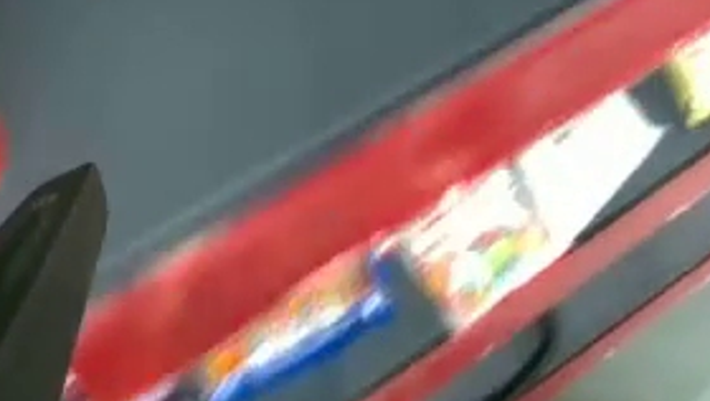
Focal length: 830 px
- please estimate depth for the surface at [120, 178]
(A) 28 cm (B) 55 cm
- A
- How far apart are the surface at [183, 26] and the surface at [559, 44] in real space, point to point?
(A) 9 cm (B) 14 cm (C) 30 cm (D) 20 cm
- B
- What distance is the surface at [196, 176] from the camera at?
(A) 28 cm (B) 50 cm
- A
